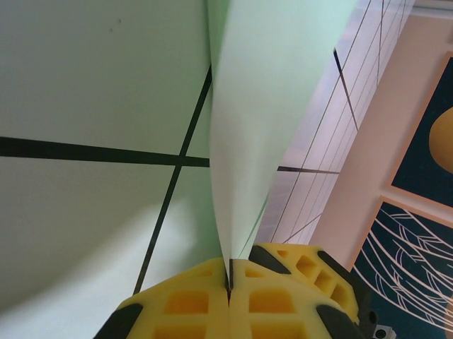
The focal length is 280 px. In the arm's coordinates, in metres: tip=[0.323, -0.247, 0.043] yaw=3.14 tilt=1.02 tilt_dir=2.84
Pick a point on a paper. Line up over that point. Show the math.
Paper: pixel (277, 45)
Where the gripper would land: (155, 228)
Error right in the image ≈ 0.079 m
Error up in the image ≈ 0.049 m
Image right, in the arm's axes = (cos(yaw), sin(yaw)) = (cos(3.14), sin(3.14)) = (-1.000, 0.002)
Image up, in the arm's axes = (-sin(yaw), cos(yaw)) = (-0.002, -1.000)
Move = error right × image right + error up × image up = 0.079 × (-1.000, 0.002) + 0.049 × (-0.002, -1.000) = (-0.079, -0.049) m
Target = tip + move = (0.323, -0.247) + (-0.079, -0.049) = (0.244, -0.296) m
Length of the move = √((-0.079)² + (-0.049)²) = 0.093 m
Lined up to begin with (within 0.02 m)? 0.093 ≥ 0.02, so no
